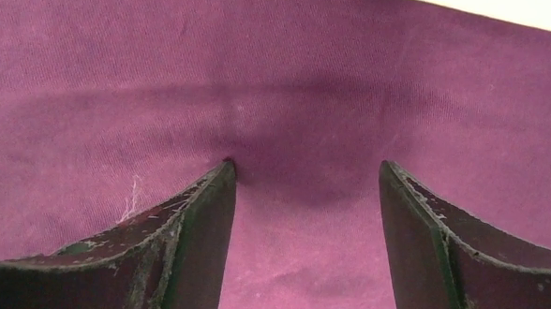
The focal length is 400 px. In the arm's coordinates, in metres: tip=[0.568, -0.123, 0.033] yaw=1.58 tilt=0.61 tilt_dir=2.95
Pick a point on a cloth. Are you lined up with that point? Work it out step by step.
Cloth: at (131, 62)
Going straight down, the gripper lands at: (301, 163)
Gap right in the picture: about -0.058 m
Gap up in the picture: about 0.041 m
Picture right, in the arm's axes = (cos(yaw), sin(yaw)) = (cos(1.58), sin(1.58)) = (-0.009, 1.000)
Picture up, in the arm's axes = (-sin(yaw), cos(yaw)) = (-1.000, -0.009)
Move = gap right * picture right + gap up * picture up = -0.058 * (-0.009, 1.000) + 0.041 * (-1.000, -0.009) = (-0.040, -0.058) m
Goal = tip + move = (0.568, -0.123) + (-0.040, -0.058) = (0.528, -0.181) m
Length of the move = sqrt((-0.040)^2 + (-0.058)^2) = 0.070 m
Lined up (within 0.02 m)? 0.070 >= 0.02, so no
